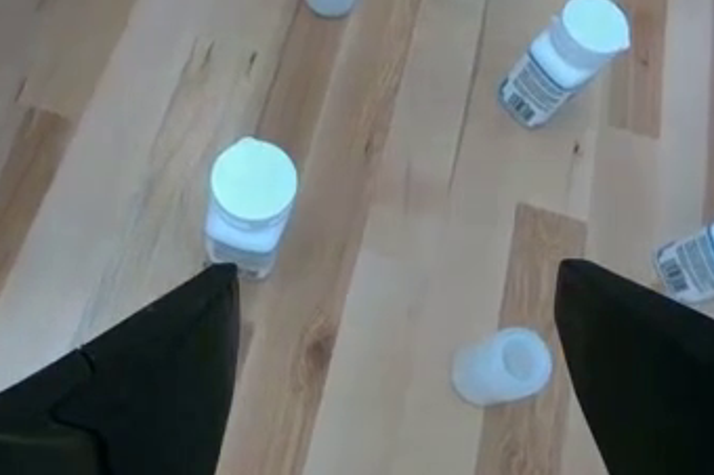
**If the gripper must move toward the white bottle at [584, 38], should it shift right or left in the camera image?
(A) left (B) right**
(B) right

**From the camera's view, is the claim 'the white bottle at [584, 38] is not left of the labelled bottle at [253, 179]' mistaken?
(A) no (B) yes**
(A) no

